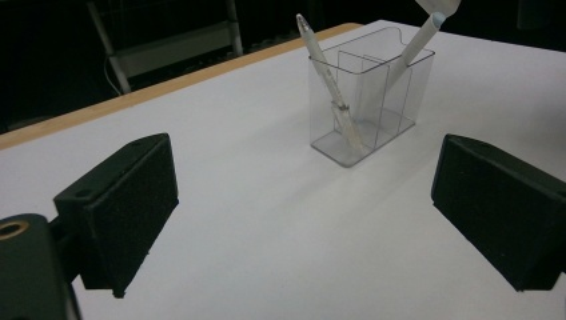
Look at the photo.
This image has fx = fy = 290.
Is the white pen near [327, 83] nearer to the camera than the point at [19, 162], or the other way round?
the white pen near [327, 83]
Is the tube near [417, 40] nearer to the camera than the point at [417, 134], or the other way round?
the tube near [417, 40]
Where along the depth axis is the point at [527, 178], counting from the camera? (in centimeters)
about 6.4 cm
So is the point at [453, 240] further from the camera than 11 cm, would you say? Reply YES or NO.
YES
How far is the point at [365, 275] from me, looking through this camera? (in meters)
about 0.209 m
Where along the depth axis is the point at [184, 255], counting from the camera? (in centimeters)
about 23.2 cm
